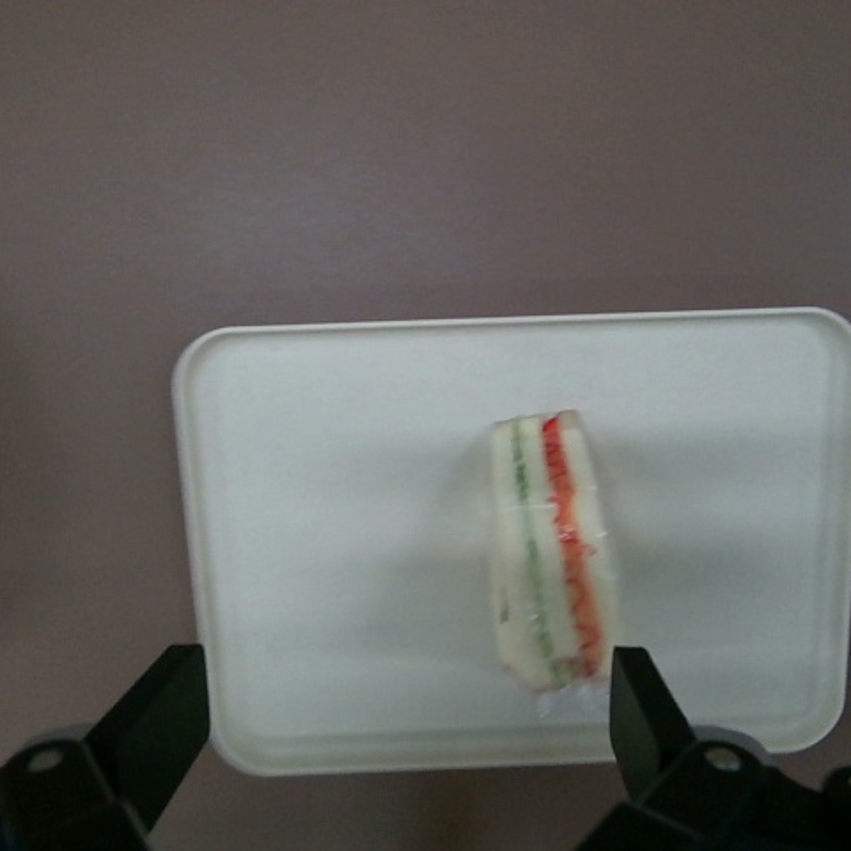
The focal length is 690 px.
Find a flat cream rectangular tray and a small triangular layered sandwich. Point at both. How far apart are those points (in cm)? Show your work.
Flat cream rectangular tray: at (320, 513), depth ≈ 39.2 cm
Small triangular layered sandwich: at (550, 552), depth ≈ 35.1 cm
Offset in the image plane ≈ 12.7 cm
Depth offset = 39.2 - 35.1 = 4.1 cm
Straight-line distance = √(offset in the image plane² + depth offset²) = √(12.7² + 4.1²) = 13.3 cm
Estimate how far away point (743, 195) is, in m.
0.369
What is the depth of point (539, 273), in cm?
37.4
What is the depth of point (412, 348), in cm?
37.8
